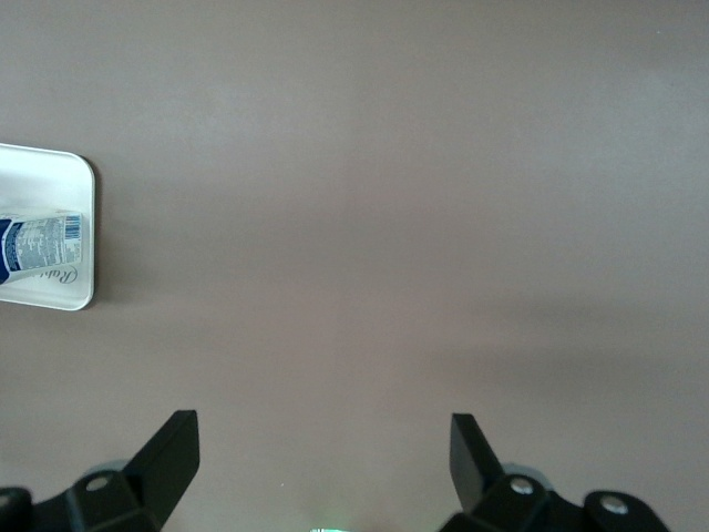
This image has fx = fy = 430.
Q1. From the camera, how far is the point at column 597, row 435 in inches?
A1. 23.5 inches

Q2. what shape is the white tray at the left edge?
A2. rectangular with rounded corners

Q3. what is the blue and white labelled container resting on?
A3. tray

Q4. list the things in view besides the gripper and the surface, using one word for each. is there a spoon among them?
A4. no

Q5. So how far away from us is the point at column 39, row 243 in this picture in inches?
A5. 20.6 inches

